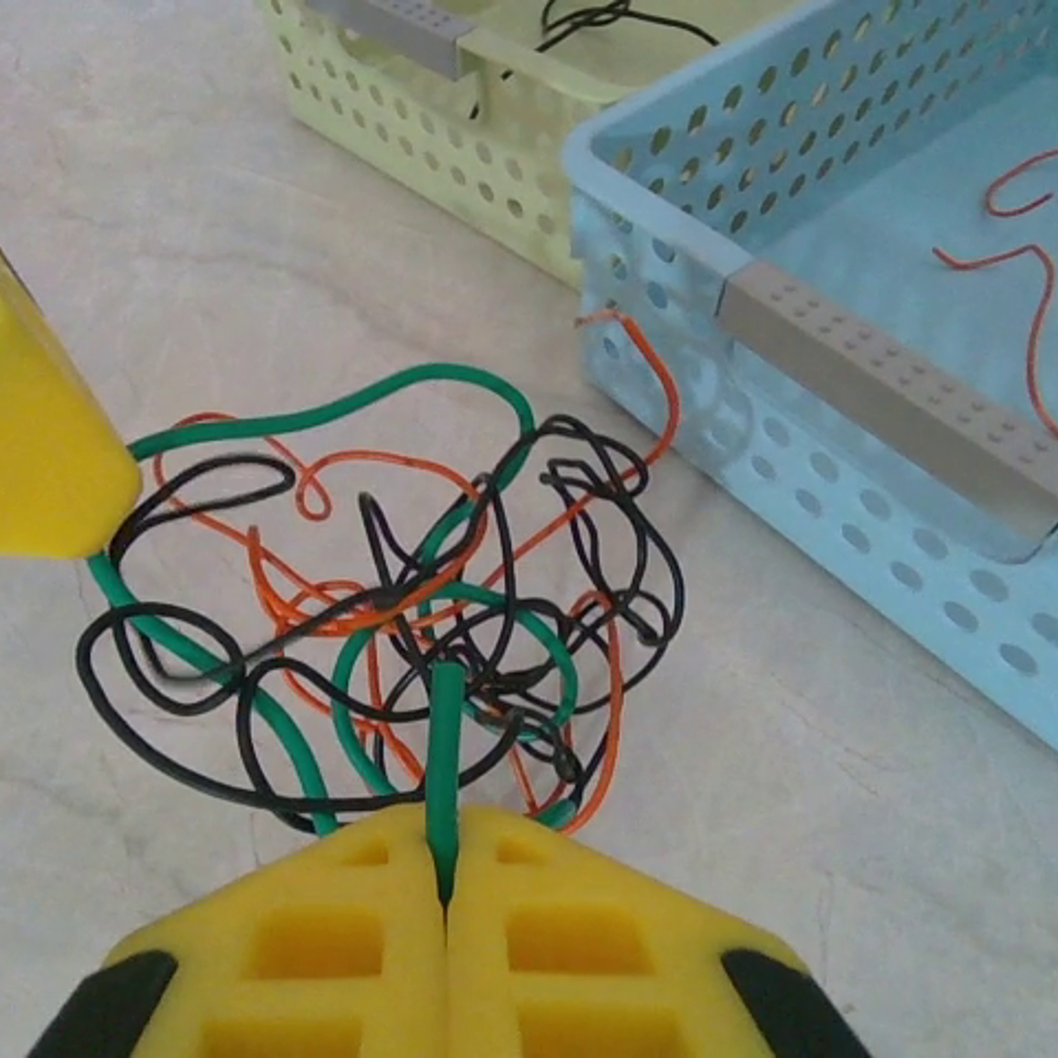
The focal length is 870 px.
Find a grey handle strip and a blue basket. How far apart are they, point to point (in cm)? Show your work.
Grey handle strip: at (979, 446), depth ~ 15.6 cm
Blue basket: at (832, 148), depth ~ 29.8 cm
Difference in the image plane ~ 12.4 cm
Depth difference = 29.8 - 15.6 = 14.2 cm
Straight-line distance = sqrt(difference in the image plane**2 + depth difference**2) = sqrt(12.4**2 + 14.2**2) = 18.9 cm
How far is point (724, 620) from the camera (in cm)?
23.2
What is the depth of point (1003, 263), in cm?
29.9
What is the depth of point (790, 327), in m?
0.178
